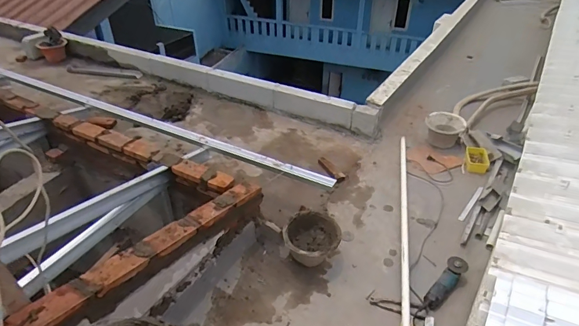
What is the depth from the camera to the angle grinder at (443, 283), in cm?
161.1
